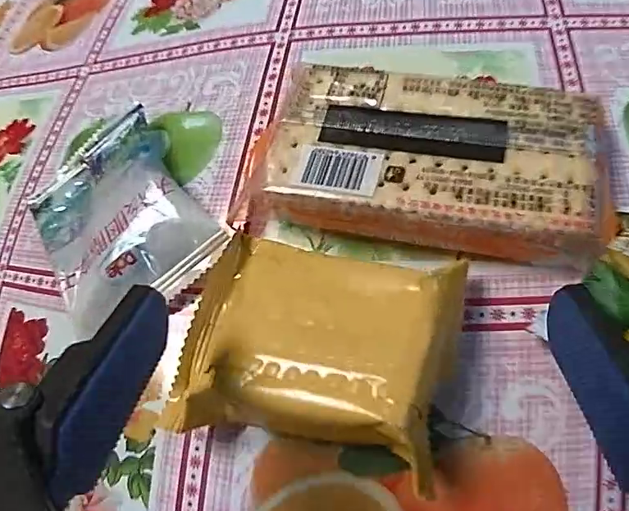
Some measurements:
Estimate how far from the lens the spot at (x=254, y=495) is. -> About 13.8 cm.
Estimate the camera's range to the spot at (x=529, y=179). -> About 13.1 cm.
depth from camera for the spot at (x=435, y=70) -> About 18.0 cm.
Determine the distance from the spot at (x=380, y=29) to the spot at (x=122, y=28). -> About 15.2 cm.
